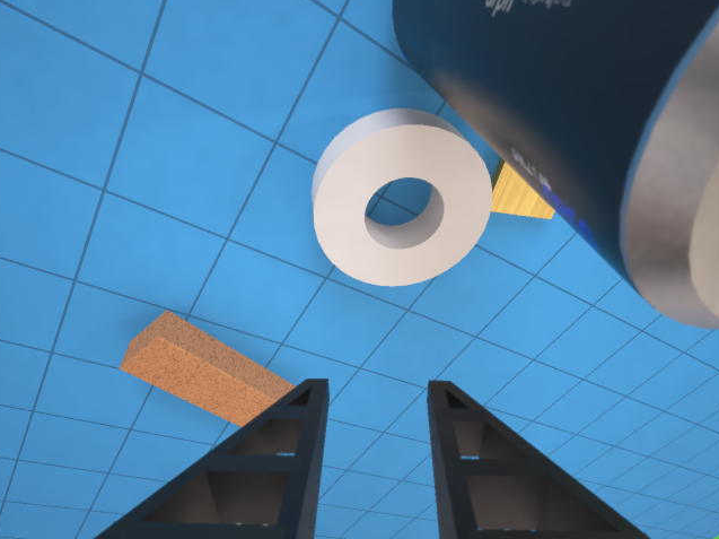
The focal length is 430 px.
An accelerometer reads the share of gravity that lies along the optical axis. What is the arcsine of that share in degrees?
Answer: 53
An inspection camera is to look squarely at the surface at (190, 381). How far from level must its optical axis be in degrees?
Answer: 90
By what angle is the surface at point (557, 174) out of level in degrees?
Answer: 90
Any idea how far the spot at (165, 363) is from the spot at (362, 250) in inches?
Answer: 4
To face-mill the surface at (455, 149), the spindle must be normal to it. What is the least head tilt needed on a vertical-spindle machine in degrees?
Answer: 0
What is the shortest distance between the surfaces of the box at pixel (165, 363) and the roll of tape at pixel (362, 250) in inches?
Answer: 3
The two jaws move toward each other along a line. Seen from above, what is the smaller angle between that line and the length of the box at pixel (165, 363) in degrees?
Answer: 51
